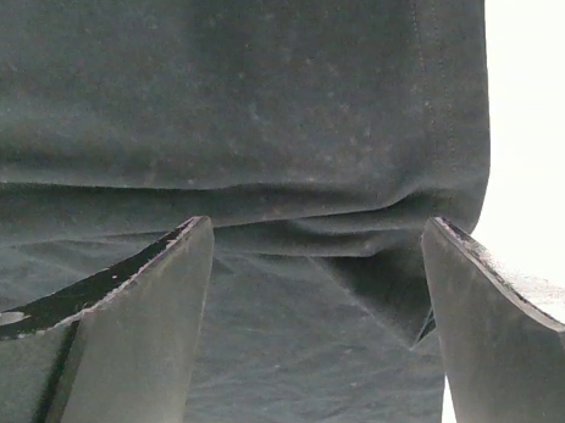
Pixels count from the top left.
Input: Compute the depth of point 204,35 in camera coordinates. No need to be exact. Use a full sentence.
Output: From where the picture was taken, point 204,35 is about 163 mm away.
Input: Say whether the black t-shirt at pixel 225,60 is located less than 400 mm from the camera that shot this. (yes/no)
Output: yes
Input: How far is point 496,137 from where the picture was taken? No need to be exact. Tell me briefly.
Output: The distance between the lens and point 496,137 is 180 mm.
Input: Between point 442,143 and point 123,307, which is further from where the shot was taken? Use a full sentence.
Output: Looking at point 123,307 and point 442,143, the one further back is point 442,143.
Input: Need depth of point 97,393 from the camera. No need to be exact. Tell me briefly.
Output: The camera depth at point 97,393 is 80 mm.
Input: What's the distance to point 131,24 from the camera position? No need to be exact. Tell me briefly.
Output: In camera coordinates, point 131,24 has a depth of 163 mm.
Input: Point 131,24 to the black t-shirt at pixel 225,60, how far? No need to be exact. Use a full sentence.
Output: Going straight from point 131,24 to the black t-shirt at pixel 225,60 covers 33 mm.
